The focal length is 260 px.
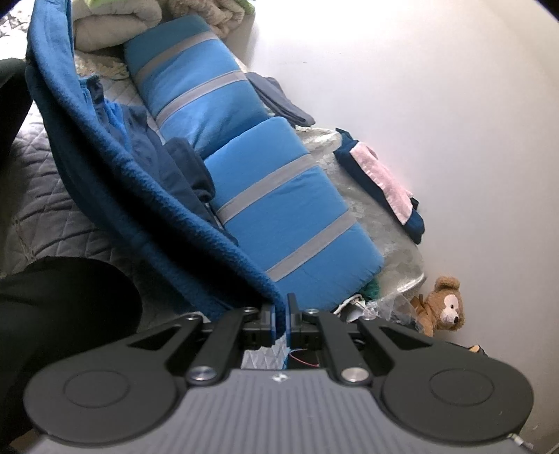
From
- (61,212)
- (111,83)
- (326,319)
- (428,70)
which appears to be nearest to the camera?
(326,319)

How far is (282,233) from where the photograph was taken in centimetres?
72.1

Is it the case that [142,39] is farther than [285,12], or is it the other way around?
[285,12]

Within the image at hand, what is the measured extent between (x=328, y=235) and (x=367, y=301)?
25.3 cm

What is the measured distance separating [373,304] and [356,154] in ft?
1.511

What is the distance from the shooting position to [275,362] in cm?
54.4

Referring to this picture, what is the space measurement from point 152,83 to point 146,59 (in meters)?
0.109

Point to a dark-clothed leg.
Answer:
(59, 307)

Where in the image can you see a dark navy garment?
(167, 164)

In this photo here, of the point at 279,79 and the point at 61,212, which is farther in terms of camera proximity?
the point at 279,79

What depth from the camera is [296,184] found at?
72.3 cm

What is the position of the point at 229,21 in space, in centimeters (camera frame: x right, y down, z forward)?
(-21.2, -91.0, 81.6)

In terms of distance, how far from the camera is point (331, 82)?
901 millimetres

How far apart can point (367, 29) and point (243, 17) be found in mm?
562

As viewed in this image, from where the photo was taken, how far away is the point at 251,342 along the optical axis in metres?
0.091

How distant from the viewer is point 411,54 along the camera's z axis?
782 mm

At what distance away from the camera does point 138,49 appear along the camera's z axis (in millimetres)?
647

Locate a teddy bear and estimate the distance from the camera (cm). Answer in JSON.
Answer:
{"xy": [442, 306], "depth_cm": 83.1}

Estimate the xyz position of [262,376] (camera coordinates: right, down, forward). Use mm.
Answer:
(-4, 34, 55)

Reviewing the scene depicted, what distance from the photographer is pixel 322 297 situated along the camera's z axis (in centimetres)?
72.4
